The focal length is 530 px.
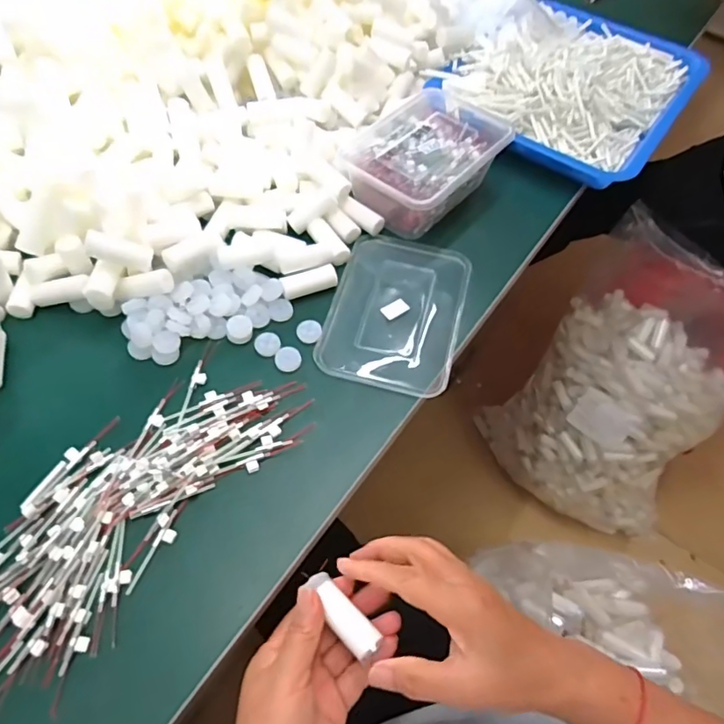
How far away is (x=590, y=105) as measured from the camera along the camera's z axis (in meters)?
0.65

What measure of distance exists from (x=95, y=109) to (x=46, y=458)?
0.34 m

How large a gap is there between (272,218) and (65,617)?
37.1 cm

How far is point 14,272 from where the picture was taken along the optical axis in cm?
45.4

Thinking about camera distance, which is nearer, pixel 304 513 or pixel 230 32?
pixel 304 513

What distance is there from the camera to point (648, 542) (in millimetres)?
1085

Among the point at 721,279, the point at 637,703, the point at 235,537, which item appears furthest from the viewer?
the point at 721,279

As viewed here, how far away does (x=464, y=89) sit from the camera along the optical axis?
63.2 cm

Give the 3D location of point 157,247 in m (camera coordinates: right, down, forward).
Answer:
(-0.174, -0.096, 0.457)

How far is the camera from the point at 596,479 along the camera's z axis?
97.1 cm

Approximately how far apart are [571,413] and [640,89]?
503 mm

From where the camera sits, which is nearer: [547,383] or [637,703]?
[637,703]

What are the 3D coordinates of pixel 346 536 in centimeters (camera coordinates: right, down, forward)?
(-1.9, 20.9, 62.8)

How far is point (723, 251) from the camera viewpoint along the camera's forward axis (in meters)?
1.04

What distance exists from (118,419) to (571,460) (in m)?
0.81

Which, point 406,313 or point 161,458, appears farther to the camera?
point 406,313

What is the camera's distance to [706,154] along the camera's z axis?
106.8 cm

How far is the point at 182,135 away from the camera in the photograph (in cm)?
55.7

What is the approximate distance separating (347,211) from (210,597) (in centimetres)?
36.7

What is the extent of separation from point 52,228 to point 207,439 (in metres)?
0.23

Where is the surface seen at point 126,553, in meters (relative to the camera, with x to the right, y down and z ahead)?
(-0.156, 0.127, 0.348)

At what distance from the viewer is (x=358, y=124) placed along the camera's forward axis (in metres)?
0.60

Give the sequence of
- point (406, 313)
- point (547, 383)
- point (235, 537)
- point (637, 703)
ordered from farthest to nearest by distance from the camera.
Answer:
point (547, 383)
point (406, 313)
point (235, 537)
point (637, 703)
